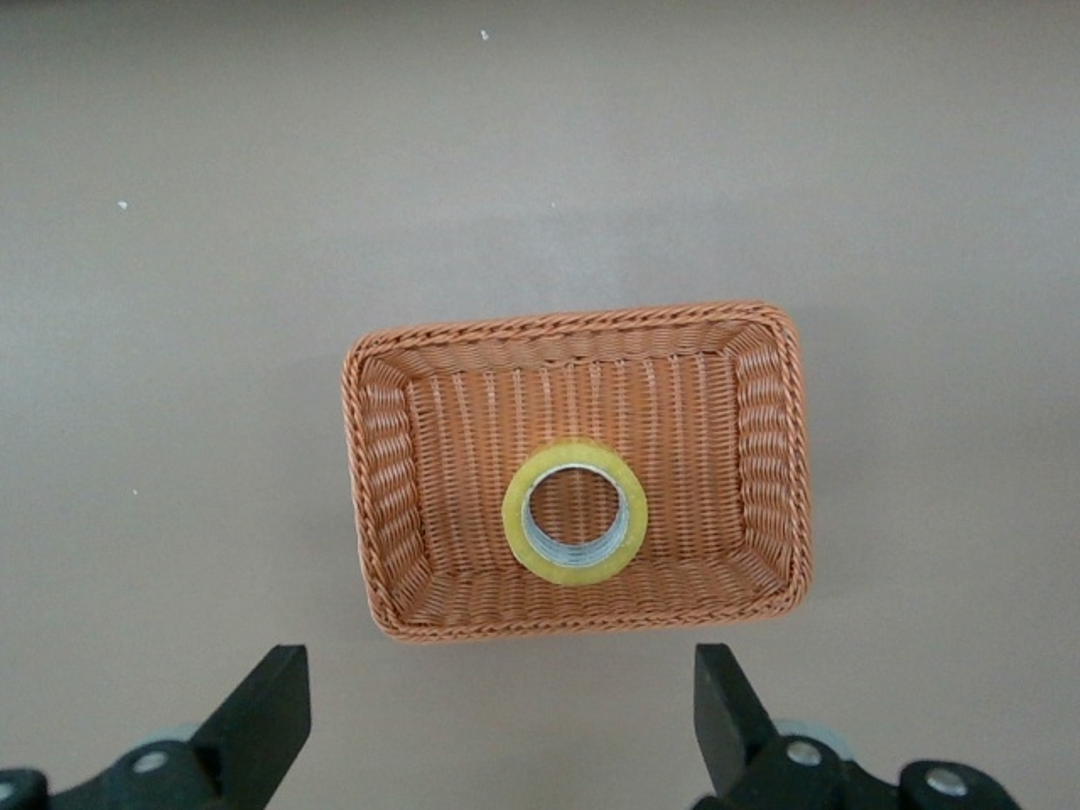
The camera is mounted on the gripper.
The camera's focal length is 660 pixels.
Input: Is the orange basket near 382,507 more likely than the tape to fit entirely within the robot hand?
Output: no
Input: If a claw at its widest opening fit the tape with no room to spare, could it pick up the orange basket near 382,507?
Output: no
